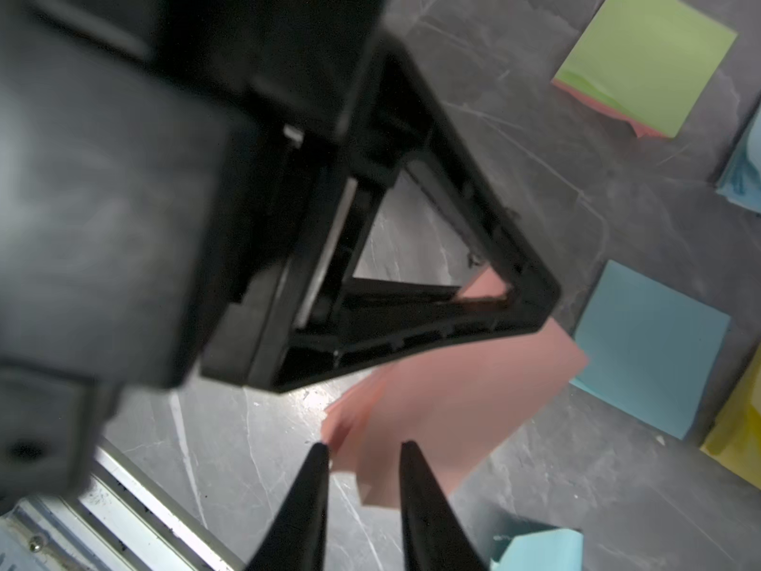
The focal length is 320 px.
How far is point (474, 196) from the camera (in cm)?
7.2
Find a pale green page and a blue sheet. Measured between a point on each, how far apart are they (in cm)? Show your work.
Pale green page: at (646, 56), depth ≈ 19.5 cm
Blue sheet: at (649, 336), depth ≈ 19.9 cm
Offset across the image ≈ 16.0 cm
Depth offset = 19.9 - 19.5 = 0.4 cm
Straight-line distance = √(offset across the image² + depth offset²) = √(16.0² + 0.4²) = 16.0 cm
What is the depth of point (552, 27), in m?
0.21
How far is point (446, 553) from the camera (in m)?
0.06
